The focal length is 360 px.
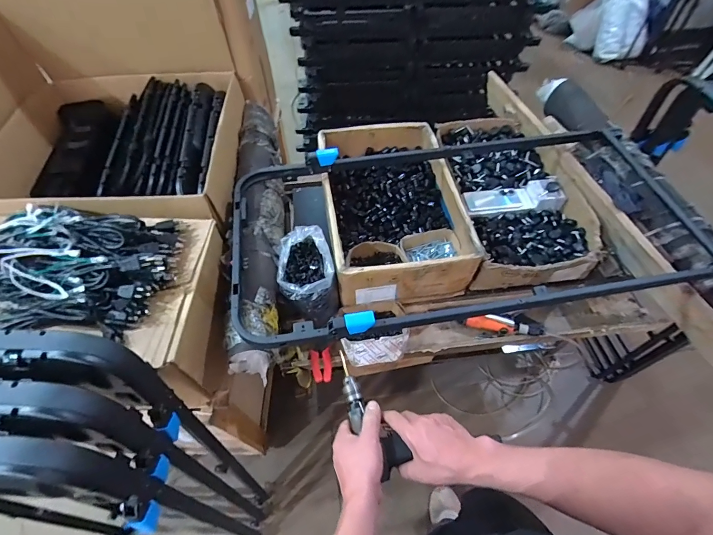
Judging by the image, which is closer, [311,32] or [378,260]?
[378,260]

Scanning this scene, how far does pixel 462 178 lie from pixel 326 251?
0.555 m

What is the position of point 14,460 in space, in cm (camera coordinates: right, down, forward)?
(-39.9, 22.5, 42.1)

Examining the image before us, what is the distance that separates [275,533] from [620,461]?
1237 mm

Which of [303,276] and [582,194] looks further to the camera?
[582,194]

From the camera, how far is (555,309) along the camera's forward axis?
3.295ft

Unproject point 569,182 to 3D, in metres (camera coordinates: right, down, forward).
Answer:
(0.639, -0.256, 1.080)

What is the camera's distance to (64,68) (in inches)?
42.33

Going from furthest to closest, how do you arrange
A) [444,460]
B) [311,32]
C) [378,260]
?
[311,32], [378,260], [444,460]

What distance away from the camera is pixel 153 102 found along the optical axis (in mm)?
991

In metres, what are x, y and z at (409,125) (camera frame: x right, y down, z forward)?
(0.165, -0.441, 1.123)

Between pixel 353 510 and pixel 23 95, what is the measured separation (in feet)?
4.597

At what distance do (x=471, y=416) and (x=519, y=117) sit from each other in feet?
3.867

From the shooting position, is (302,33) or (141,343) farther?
(302,33)

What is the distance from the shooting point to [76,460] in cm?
48.0

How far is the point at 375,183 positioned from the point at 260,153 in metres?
0.359

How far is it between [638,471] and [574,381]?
136.7 cm

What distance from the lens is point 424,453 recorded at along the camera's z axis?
529mm

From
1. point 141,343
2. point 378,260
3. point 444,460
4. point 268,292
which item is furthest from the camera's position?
point 378,260

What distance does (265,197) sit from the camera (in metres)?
0.922

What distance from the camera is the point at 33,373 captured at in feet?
1.629

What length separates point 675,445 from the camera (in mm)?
1495

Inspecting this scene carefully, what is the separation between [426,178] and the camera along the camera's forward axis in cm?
110.3
